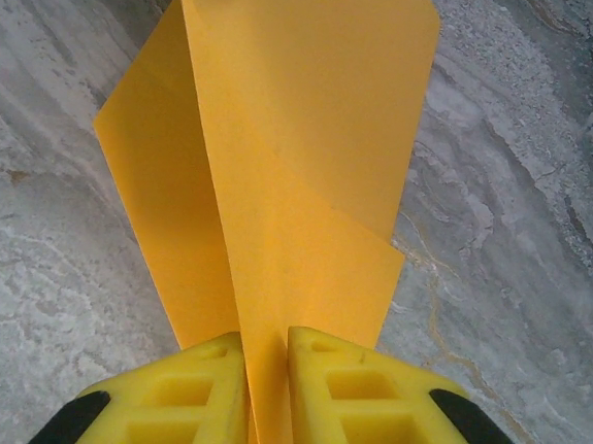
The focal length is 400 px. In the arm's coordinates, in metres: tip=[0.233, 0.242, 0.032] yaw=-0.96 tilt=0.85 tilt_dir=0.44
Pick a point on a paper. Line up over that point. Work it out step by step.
Paper: pixel (286, 156)
Going straight down, the gripper lands at: (271, 349)
Gap right in the picture ≈ 0.006 m
Gap up in the picture ≈ 0.053 m
Picture right, in the arm's axes = (cos(yaw), sin(yaw)) = (cos(-0.96), sin(-0.96)) = (0.574, -0.819)
Picture up, in the arm's axes = (-sin(yaw), cos(yaw)) = (0.819, 0.574)
Move = gap right × picture right + gap up × picture up = 0.006 × (0.574, -0.819) + 0.053 × (0.819, 0.574) = (0.047, 0.026) m
Goal = tip + move = (0.233, 0.242) + (0.047, 0.026) = (0.280, 0.268) m
Length of the move = √(0.047² + 0.026²) = 0.054 m
Lined up already (within 0.02 m)? 0.054 ≥ 0.02, so no
